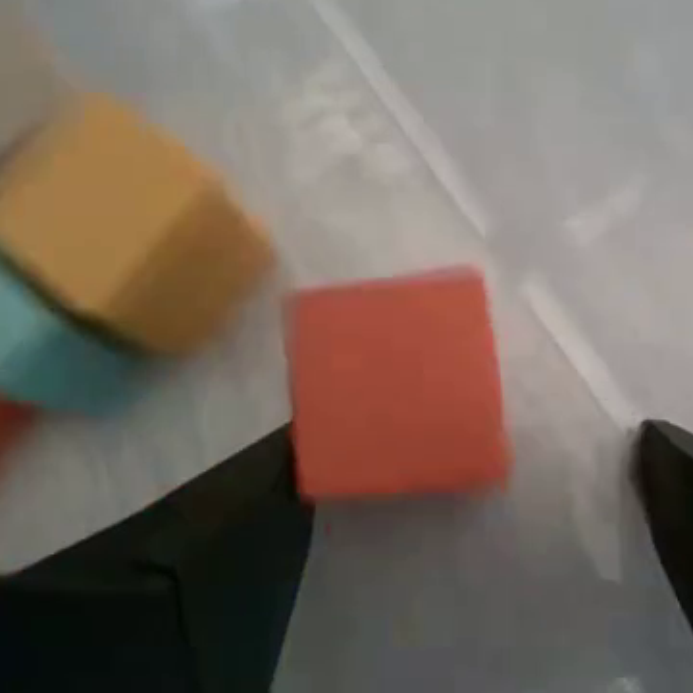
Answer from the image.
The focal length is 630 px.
Question: Rotate the picture so its right edge becomes the top. Is the red cube at pixel x=393, y=382 now above or below the yellow cube at pixel x=116, y=220?
Answer: above

Question: Scanning upward from the bottom edge of the image, which of the yellow cube at pixel x=116, y=220 or the red cube at pixel x=393, y=382 do you hit last?
Answer: the yellow cube

